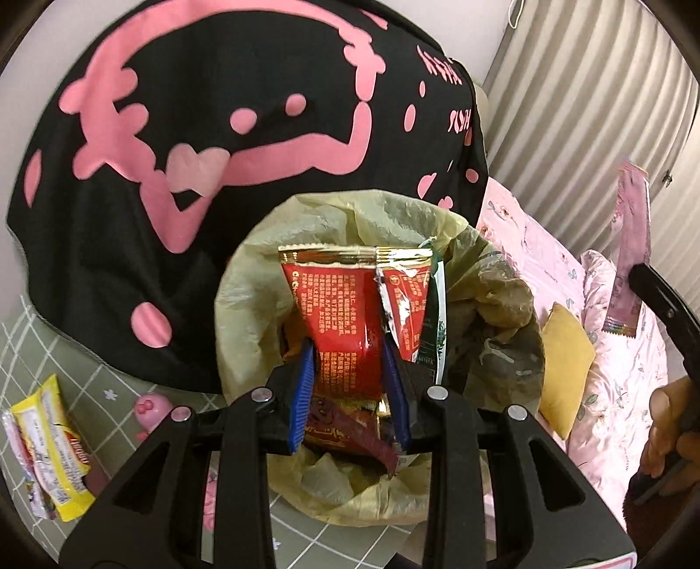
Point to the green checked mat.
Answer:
(110, 385)

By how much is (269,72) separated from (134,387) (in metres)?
0.285

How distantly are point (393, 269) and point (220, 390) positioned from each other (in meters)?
0.183

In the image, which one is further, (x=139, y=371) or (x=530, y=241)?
(x=530, y=241)

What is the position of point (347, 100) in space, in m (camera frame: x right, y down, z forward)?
(0.001, -0.168, 0.212)

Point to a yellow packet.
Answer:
[53, 447]

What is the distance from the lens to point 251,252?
14.5cm

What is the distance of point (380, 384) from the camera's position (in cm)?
11.4

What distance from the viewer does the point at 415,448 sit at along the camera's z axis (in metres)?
0.064

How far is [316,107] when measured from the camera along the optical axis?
0.628 feet

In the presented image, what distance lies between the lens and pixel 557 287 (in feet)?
3.014

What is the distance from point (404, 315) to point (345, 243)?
89mm

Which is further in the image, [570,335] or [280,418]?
[570,335]

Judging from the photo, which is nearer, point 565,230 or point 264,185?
point 264,185

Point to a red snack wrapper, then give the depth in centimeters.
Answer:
(346, 315), 11.4 centimeters

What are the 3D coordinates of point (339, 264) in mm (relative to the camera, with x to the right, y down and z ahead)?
(-3, -7, 118)

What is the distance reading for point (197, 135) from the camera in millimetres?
151

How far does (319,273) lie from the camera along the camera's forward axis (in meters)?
0.118

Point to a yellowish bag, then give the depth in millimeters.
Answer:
[495,307], 184 millimeters

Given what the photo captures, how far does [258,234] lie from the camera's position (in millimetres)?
149

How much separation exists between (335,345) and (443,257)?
13.5 centimetres
